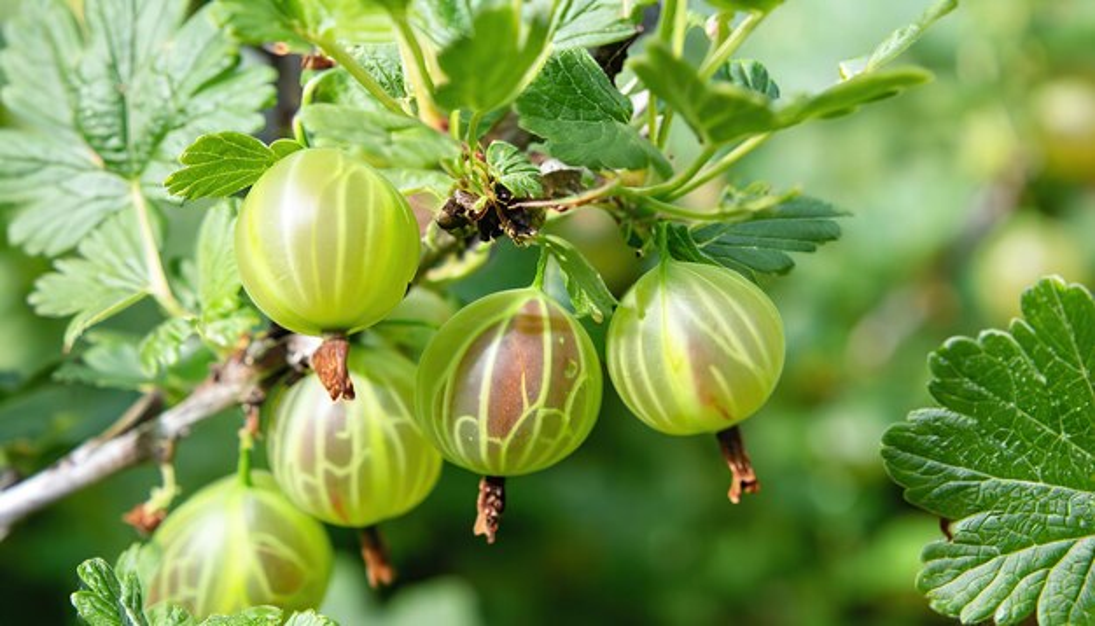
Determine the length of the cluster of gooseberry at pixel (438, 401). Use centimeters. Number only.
6.1
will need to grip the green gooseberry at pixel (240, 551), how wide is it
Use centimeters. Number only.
1.8
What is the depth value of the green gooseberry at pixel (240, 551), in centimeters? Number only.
18.3
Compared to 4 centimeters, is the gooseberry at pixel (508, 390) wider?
Nope.
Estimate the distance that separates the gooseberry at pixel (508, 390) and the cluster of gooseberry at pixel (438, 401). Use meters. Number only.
0.007
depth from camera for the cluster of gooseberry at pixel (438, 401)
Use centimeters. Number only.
16.2
